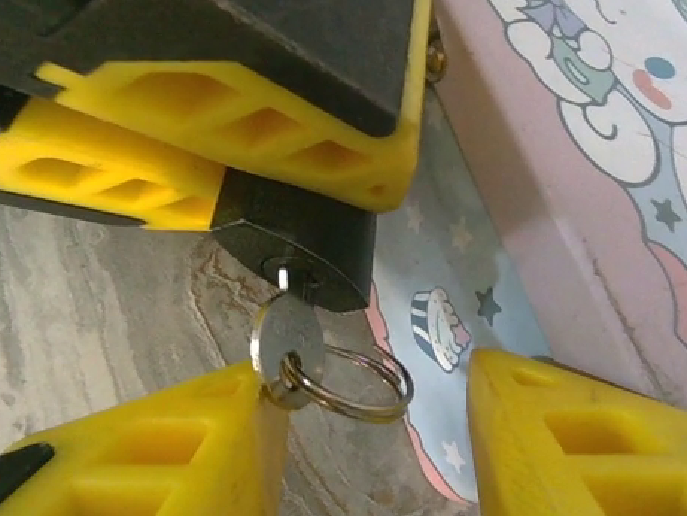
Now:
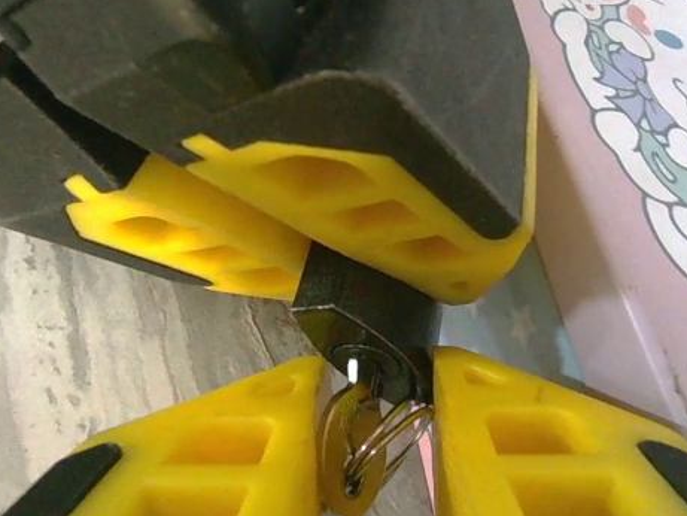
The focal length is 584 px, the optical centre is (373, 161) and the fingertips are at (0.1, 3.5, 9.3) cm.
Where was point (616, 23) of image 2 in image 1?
out of view
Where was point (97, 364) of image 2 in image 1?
[32, 361]
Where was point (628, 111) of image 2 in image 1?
[539, 20]
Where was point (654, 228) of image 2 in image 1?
[570, 130]
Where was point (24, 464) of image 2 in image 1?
out of view
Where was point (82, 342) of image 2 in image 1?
[15, 339]
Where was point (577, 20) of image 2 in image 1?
out of view
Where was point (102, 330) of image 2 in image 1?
[36, 326]
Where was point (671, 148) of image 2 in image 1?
[582, 51]
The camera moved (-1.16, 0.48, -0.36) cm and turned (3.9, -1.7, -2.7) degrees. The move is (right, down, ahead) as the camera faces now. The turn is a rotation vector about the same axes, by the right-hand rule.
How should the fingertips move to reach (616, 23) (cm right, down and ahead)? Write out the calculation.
Same point in image 1: out of view, so can't triangulate
Depth: about 12.4 cm
Right of the camera = (x - centre x) * depth / focal length = (616 - 373) * 12.4 / 584 = 5.2 cm
Down from the camera = (y - centre y) * depth / focal length = (23 - 161) * 12.4 / 584 = -2.9 cm
From the fingertips = (right, down, depth) - fingertips = (5.2, -2.9, 12.4) - (0.1, 3.5, 9.3) = (5.1, -6.4, 3.1) cm
Between the fingers? no
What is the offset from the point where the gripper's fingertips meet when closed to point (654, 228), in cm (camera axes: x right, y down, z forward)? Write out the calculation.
Same point in image 1: (570, 130)
Lens distortion: small
Without the rotation = (570, 130) rotated by (-3.9, 1.7, 2.7) degrees = (590, 179)
Shift in x = 590 - 654 = -64 px
Pixels from centre = 590 - 373 = 217 px
Depth = (focal length * move right - pixels from centre * move ahead) / shift = (584 * (-1.16) - 217 * (-0.36)) / (-64) = (-677.44 - (-78.12)) / (-64) = -599.32 / (-64) = 9.4 cm
Right of the camera = (x - centre x) * depth / focal length = (654 - 373) * 9.4 / 584 = 4.5 cm
Down from the camera = (y - centre y) * depth / focal length = (228 - 161) * 9.4 / 584 = 1.1 cm
From the fingertips = (right, down, depth) - fingertips = (4.5, 1.1, 9.4) - (0.1, 3.5, 9.3) = (4.4, -2.4, 0.1) cm
Between the fingers? no
